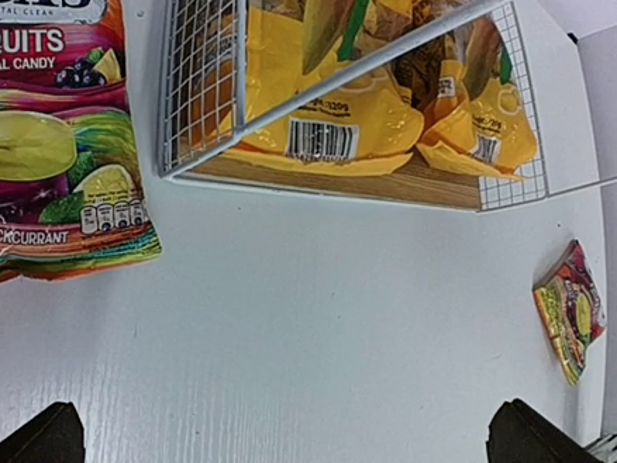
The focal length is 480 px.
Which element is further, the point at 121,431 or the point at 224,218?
the point at 224,218

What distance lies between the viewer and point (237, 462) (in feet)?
0.831

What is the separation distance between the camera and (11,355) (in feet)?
0.613

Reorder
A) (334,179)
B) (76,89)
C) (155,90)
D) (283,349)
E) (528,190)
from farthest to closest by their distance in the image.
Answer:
(528,190), (334,179), (283,349), (155,90), (76,89)

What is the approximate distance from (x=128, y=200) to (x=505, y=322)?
383mm

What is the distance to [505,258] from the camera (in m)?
0.461

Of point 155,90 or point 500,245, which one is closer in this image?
point 155,90

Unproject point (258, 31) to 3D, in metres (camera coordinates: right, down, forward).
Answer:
(-0.022, -0.088, 0.199)

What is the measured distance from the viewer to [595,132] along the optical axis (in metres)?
0.754

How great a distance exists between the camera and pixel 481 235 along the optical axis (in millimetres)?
436

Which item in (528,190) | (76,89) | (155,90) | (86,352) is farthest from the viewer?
(528,190)

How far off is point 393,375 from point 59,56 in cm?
29.6

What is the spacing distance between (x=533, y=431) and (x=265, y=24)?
0.190 meters

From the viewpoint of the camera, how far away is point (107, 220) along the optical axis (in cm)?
20.3

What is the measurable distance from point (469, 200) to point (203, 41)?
0.284m

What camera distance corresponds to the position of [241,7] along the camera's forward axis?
190 mm

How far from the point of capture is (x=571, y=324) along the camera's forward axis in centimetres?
50.0

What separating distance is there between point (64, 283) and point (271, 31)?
0.153m

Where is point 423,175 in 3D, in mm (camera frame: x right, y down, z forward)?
(90, -43, 368)

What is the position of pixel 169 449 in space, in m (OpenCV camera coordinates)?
(-0.072, 0.117, 0.230)

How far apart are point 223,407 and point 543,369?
1.336ft

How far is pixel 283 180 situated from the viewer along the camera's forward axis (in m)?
0.284
